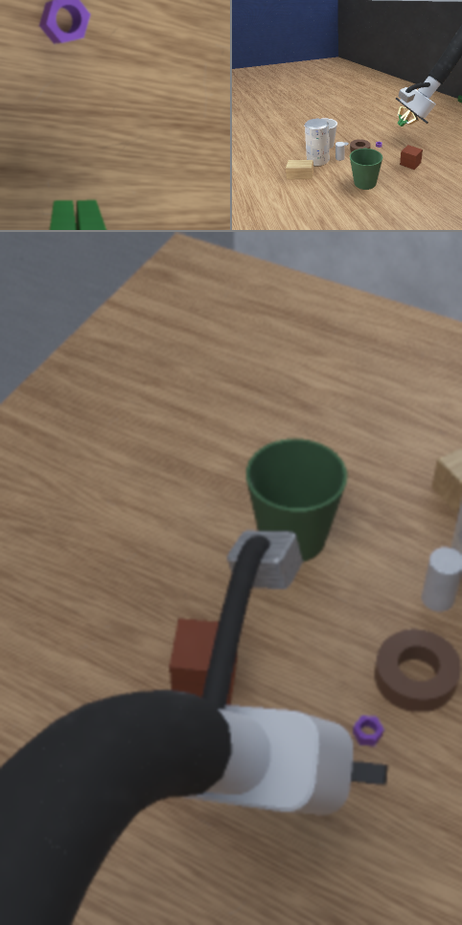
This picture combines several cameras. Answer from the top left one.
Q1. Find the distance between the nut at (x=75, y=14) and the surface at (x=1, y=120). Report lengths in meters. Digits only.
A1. 0.060

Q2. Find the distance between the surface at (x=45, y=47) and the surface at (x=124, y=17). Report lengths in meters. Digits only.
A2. 0.045

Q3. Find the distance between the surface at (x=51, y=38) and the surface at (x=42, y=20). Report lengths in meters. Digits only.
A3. 0.009

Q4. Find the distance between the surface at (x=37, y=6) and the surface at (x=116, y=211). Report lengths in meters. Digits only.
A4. 0.114

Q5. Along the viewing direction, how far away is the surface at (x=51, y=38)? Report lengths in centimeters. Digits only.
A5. 18.0

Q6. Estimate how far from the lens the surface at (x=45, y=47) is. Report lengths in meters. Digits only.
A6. 0.182

